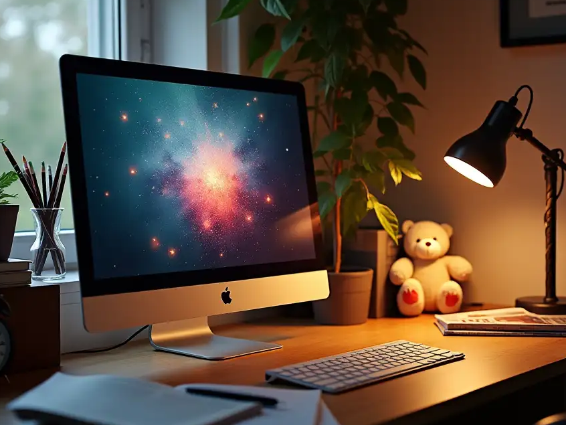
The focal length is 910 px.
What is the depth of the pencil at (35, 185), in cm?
174.0
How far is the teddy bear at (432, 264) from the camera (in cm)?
215.2
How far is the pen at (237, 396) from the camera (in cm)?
123.5
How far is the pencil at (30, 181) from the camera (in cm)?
173.3
